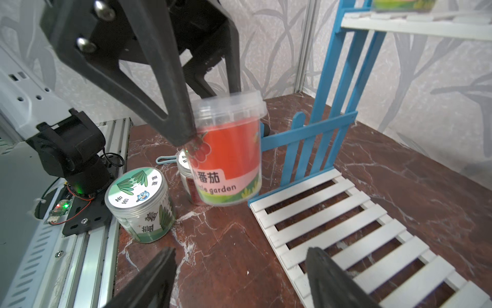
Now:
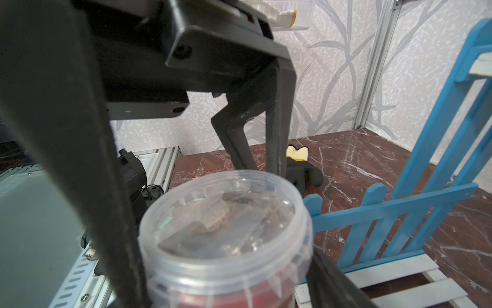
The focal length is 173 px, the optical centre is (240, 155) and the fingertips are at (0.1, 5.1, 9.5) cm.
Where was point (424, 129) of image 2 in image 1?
[323, 71]
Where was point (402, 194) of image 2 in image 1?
[315, 120]
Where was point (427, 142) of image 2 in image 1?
[323, 82]
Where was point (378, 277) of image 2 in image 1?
[306, 186]
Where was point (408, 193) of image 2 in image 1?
[319, 119]
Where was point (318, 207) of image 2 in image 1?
[263, 130]
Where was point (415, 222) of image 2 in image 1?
[326, 143]
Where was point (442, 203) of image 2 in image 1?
[340, 126]
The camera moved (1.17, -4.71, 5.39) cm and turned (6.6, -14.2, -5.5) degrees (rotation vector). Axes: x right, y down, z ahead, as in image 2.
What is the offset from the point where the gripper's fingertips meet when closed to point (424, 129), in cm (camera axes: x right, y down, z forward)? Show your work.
In image 1: (323, 71)
Lens distortion: small
Without the rotation = (323, 71) rotated by (-6.6, 14.2, 5.5) degrees = (386, 94)
Parallax in x = 386 − 424 = -38 px
Pixels from centre = 386 − 240 = 146 px
Depth = (focal length × move right − pixels from centre × move ahead) / parallax = (173 × 1.17 − 146 × 5.39) / (-38) = (202.41 − 786.94) / (-38) = -584.53 / (-38) = 15.4 cm
Right of the camera ≈ 16.4 cm
Down from the camera ≈ -2.1 cm
From the fingertips = (right, down, depth) − fingertips = (16.4, -2.1, 15.4) − (0.1, 5.1, 9.5) = (16.3, -7.2, 5.9) cm
Is that point where the fingertips would close? no
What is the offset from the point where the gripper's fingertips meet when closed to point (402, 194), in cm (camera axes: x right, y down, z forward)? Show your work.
In image 1: (315, 120)
Lens distortion: small, but non-square pixels can throw off triangulation
Depth ≈ 19.0 cm
Right of the camera ≈ 17.9 cm
Down from the camera ≈ 4.0 cm
From the fingertips = (right, down, depth) − fingertips = (17.9, 4.0, 19.0) − (0.1, 5.1, 9.5) = (17.8, -1.1, 9.5) cm
Is that point where the fingertips would close? no
